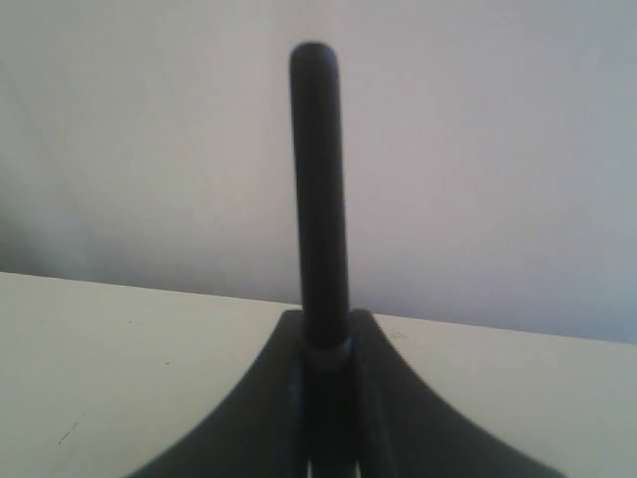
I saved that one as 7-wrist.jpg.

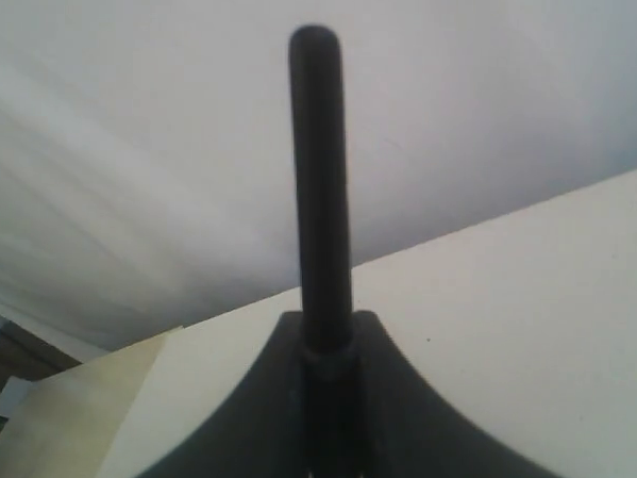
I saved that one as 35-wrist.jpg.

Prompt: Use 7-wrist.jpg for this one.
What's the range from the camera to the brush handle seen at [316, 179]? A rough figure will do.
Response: about 0.09 m

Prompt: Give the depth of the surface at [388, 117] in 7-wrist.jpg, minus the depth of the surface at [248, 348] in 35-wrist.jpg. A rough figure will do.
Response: -0.25 m

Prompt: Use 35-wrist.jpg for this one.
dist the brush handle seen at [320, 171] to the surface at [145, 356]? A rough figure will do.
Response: about 1.26 m

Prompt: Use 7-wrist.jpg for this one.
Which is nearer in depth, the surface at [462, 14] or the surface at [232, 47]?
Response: the surface at [462, 14]

